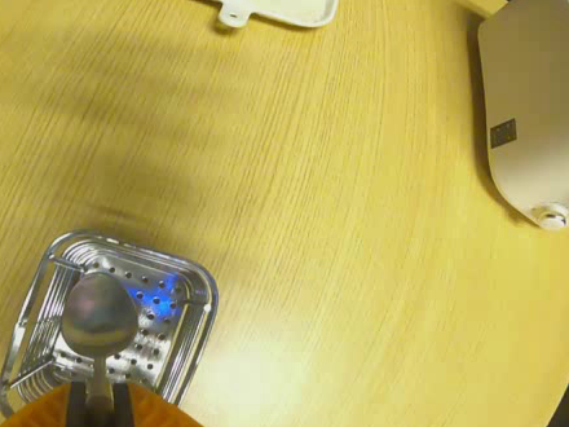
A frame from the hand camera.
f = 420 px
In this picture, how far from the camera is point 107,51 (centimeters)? 28
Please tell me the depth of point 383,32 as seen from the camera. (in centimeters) 36
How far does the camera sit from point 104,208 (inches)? 10
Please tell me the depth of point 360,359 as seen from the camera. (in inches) 11
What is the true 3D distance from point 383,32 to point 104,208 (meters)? 0.31
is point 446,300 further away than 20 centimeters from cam yes
